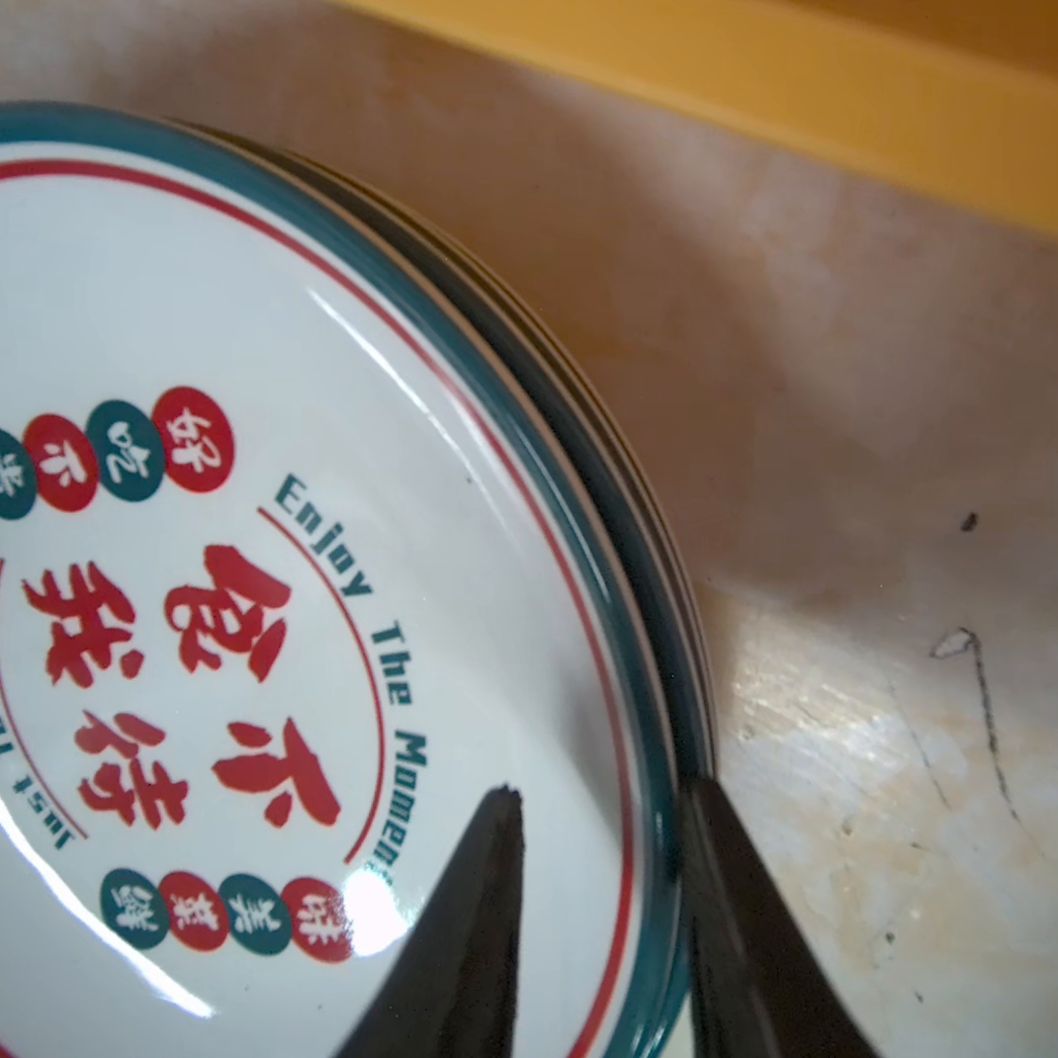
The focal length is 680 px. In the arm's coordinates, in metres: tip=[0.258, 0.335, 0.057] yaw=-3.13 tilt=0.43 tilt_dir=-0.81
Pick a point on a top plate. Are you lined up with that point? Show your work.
Top plate: pixel (170, 497)
Spot straight below the gripper: (600, 797)
Offset right in the image ≈ -0.083 m
Offset up in the image ≈ 0.035 m
Image right, in the arm's axes = (cos(yaw), sin(yaw)) = (cos(-3.13), sin(-3.13)) = (-1.000, -0.012)
Image up, in the arm's axes = (-sin(yaw), cos(yaw)) = (0.012, -1.000)
Move = offset right × image right + offset up × image up = -0.083 × (-1.000, -0.012) + 0.035 × (0.012, -1.000) = (0.083, -0.034) m
Goal = tip + move = (0.258, 0.335) + (0.083, -0.034) = (0.341, 0.301) m
Distance to move = √(0.083² + (-0.034)²) = 0.090 m
Lined up (within 0.02 m)? 0.090 ≥ 0.02, so no
